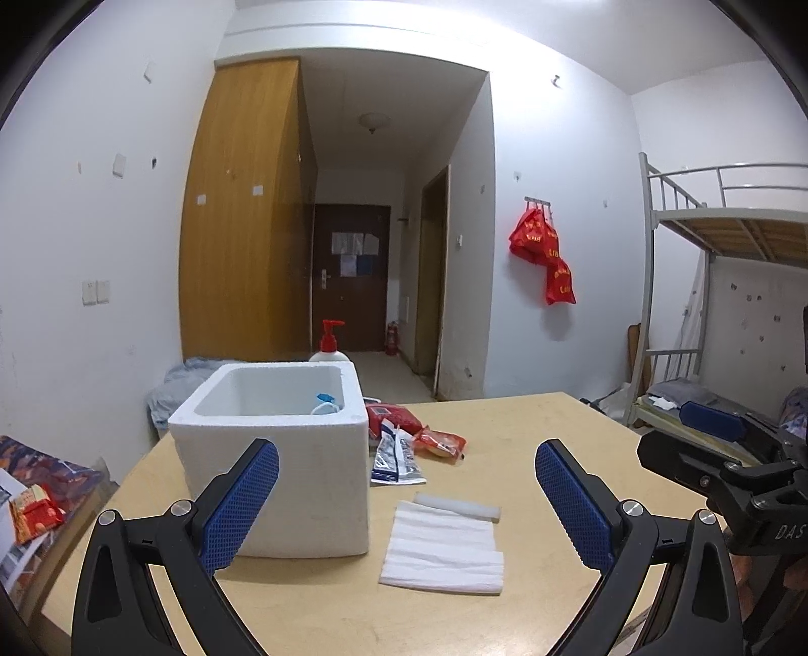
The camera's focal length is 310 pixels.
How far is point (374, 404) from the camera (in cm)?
51.5
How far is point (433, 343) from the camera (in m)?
3.27
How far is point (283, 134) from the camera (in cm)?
141.5
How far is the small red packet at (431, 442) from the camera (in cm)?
48.9
